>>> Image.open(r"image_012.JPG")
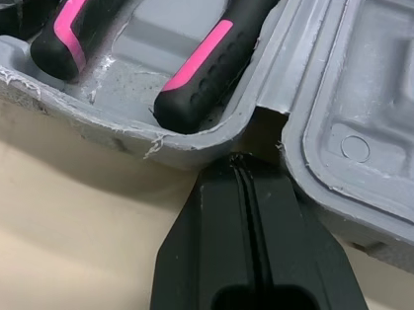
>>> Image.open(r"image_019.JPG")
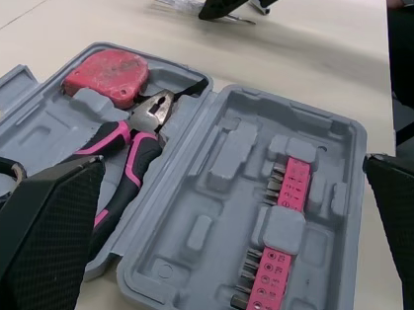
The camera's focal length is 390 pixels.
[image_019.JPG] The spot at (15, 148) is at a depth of 264 mm.
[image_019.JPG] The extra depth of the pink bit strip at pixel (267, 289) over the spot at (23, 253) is 146 mm.
